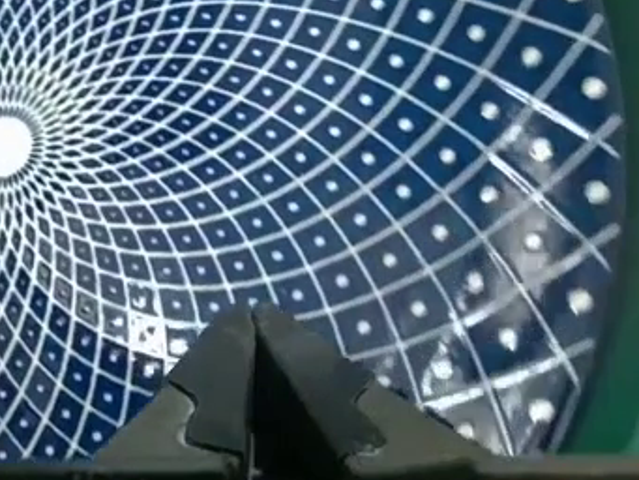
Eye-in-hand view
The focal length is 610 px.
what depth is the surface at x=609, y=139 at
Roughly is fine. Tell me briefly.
About 120mm.
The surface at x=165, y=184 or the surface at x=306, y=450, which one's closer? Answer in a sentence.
It looks like the surface at x=306, y=450 is nearer.
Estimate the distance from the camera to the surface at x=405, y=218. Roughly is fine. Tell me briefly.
About 125mm.
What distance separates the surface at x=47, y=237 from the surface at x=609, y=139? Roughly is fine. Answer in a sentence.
They're about 115mm apart.
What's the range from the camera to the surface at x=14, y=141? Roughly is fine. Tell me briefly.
136mm or so.
